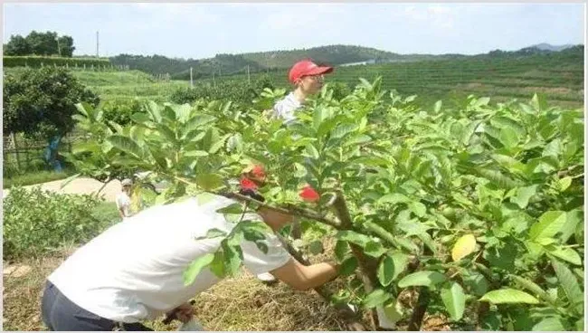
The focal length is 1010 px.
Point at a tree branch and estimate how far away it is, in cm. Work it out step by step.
Pixel: (278, 209)
Opposite edges: (175, 176), (339, 223)
Size in the image = √((339 - 175)² + (223 - 176)²) = 171 px
Actual size ≈ 57.1 cm
Depth = focal length · actual size / size in the image = 1010 · 57.1 / 171 = 337.3 cm
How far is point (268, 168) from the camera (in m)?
3.40
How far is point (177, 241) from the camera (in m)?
3.59
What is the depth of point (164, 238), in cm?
360.2
